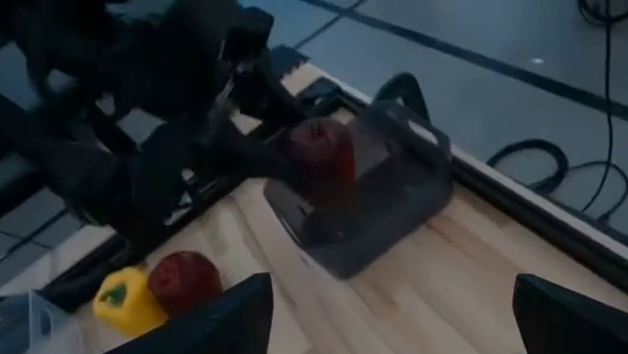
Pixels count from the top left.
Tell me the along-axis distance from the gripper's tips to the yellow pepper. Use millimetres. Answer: 293
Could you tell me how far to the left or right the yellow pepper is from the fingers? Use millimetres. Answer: 280 left
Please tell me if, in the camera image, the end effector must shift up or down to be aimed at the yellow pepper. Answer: down
